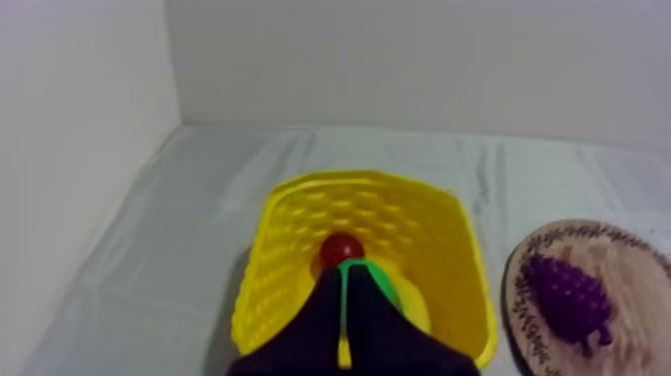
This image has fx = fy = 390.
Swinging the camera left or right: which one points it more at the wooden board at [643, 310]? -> Right.
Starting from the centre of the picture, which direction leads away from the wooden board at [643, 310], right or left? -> Left.
